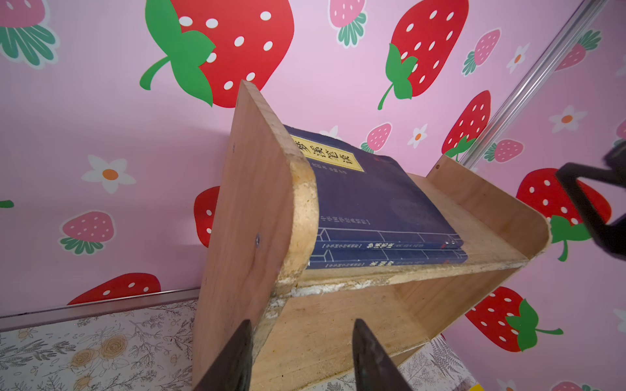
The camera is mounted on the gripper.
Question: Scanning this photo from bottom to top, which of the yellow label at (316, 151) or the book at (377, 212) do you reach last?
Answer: the yellow label

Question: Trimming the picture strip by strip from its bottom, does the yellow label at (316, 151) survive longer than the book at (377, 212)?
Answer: yes

